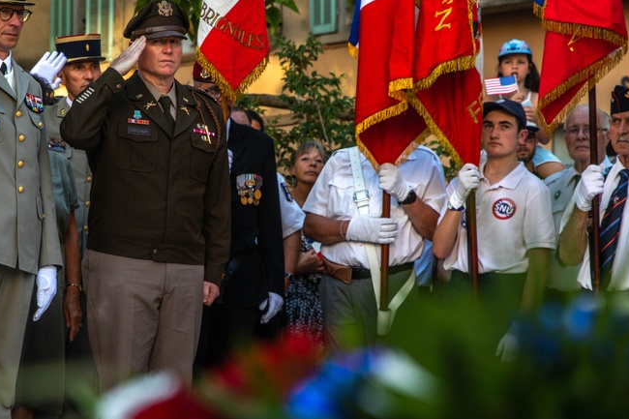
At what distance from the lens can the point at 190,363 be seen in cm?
1218

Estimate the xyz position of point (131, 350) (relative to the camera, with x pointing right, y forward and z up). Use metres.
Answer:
(-0.84, 11.83, -0.65)

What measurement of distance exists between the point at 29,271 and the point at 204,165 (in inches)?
62.0

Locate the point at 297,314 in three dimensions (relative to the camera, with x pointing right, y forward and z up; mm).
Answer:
(-102, 15532, -629)

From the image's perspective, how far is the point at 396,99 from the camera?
13.1 meters

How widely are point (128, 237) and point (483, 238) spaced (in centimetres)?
224

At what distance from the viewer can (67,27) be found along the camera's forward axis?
43391 mm

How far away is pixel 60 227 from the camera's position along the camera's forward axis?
13.3 metres

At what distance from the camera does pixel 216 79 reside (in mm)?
13446

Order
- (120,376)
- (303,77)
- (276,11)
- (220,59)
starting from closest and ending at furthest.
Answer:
(120,376)
(220,59)
(276,11)
(303,77)

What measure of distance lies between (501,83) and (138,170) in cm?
351

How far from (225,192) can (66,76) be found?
2990 millimetres

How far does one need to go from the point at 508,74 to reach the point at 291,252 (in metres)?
1.91

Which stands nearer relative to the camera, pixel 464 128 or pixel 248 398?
pixel 248 398

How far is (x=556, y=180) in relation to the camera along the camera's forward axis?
14614mm

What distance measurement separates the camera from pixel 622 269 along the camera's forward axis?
2.82 metres

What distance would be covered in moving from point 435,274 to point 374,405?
1154 cm

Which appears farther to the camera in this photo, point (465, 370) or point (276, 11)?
point (276, 11)

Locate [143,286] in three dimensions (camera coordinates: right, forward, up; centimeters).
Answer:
(-79, 1186, -36)

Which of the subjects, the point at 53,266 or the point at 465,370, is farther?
the point at 53,266

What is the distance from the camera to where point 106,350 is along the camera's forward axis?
11894 millimetres

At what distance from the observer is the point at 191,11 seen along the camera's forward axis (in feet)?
58.2

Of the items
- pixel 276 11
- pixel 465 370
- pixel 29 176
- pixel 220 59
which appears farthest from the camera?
pixel 276 11
